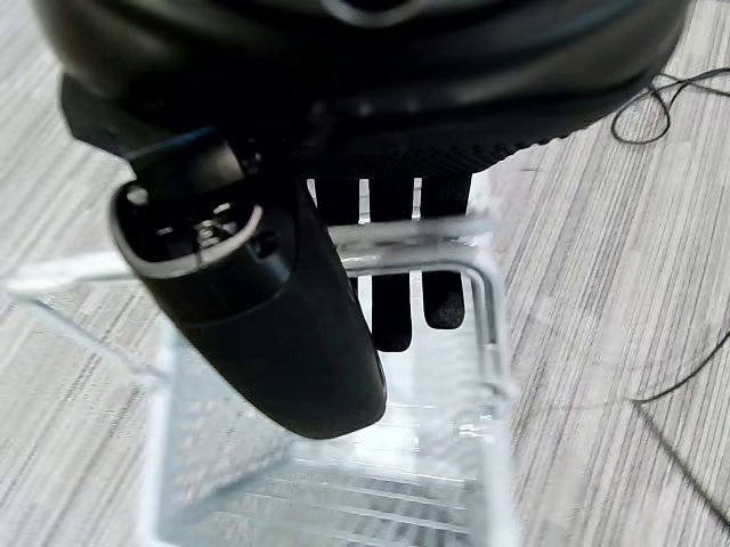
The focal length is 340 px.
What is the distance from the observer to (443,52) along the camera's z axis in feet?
0.16

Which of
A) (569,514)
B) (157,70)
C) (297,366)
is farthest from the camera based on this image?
(569,514)

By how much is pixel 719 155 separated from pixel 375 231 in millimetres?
890

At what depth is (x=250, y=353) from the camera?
0.07 metres

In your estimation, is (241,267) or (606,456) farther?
(606,456)

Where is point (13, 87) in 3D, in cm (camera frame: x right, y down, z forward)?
(-101.0, -56.9, 97.2)

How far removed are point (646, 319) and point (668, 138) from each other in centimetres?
37.4

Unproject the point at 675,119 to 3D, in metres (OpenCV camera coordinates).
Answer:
(0.615, -0.325, 0.671)

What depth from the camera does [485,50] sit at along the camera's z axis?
0.05 m

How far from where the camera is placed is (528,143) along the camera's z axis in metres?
0.07

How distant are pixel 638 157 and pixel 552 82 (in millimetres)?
807

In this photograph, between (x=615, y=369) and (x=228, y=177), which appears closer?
(x=228, y=177)

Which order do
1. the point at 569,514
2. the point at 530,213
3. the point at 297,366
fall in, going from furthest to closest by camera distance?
the point at 530,213 > the point at 569,514 > the point at 297,366

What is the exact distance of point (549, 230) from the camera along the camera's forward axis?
0.63m

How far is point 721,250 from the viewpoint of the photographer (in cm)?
59.3

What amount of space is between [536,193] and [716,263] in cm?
31.9

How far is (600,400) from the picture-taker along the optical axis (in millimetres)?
542

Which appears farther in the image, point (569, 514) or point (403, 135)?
point (569, 514)

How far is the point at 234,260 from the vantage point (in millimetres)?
54

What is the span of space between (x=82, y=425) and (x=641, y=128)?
1.19 metres

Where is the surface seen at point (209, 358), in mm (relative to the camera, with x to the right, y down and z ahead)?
(-31, 15, 70)

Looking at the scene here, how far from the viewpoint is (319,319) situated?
0.226 ft

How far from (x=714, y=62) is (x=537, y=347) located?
726 millimetres
